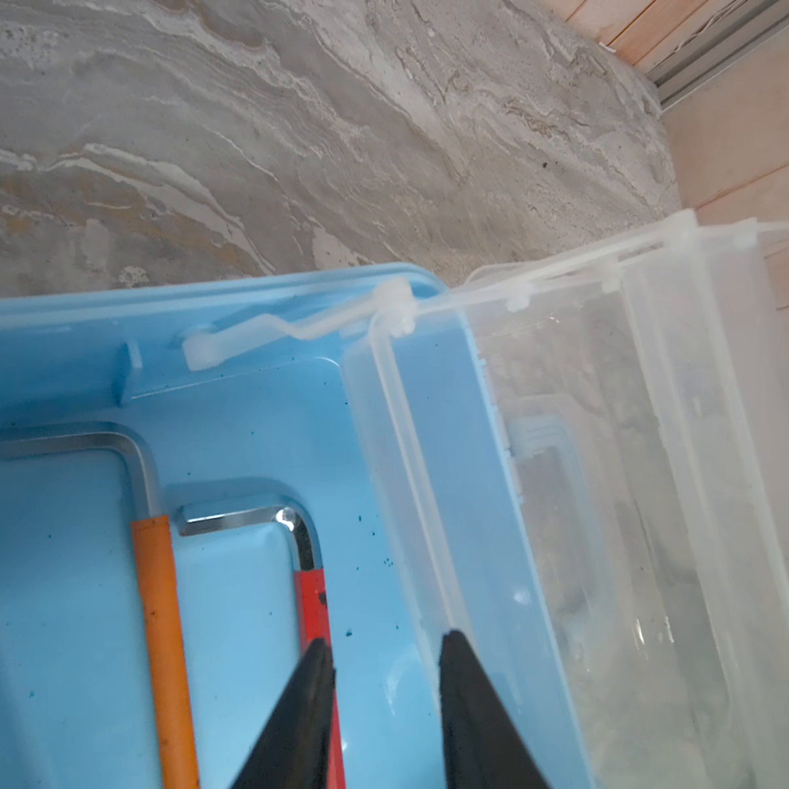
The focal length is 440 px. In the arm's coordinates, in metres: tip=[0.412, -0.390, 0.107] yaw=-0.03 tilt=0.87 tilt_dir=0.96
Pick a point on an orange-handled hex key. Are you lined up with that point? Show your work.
Orange-handled hex key: pixel (160, 616)
Where the gripper would land if it went straight down: (253, 602)
Error right in the picture ≈ -0.032 m
Error up in the picture ≈ 0.000 m
Picture right, in the arm's axes = (cos(yaw), sin(yaw)) = (cos(-0.03), sin(-0.03)) = (1.000, -0.030)
Picture up, in the arm's axes = (-sin(yaw), cos(yaw)) = (0.030, 1.000)
Move = error right × picture right + error up × picture up = -0.032 × (1.000, -0.030) + 0.000 × (0.030, 1.000) = (-0.032, 0.001) m
Target = tip + move = (0.412, -0.390) + (-0.032, 0.001) = (0.380, -0.389) m
Length of the move = √((-0.032)² + 0.001²) = 0.032 m
Lined up (within 0.02 m)? 0.032 ≥ 0.02, so no
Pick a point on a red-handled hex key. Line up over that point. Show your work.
Red-handled hex key: pixel (311, 599)
Where the gripper would land if it went straight down: (253, 602)
Error right in the picture ≈ 0.020 m
Error up in the picture ≈ 0.001 m
Picture right, in the arm's axes = (cos(yaw), sin(yaw)) = (cos(-0.03), sin(-0.03)) = (1.000, -0.030)
Picture up, in the arm's axes = (-sin(yaw), cos(yaw)) = (0.030, 1.000)
Move = error right × picture right + error up × picture up = 0.020 × (1.000, -0.030) + 0.001 × (0.030, 1.000) = (0.020, 0.000) m
Target = tip + move = (0.412, -0.390) + (0.020, 0.000) = (0.432, -0.390) m
Length of the move = √(0.020² + 0.000²) = 0.02000 m
Already lined up (within 0.02 m)? 0.02000 ≥ 0.02, so no
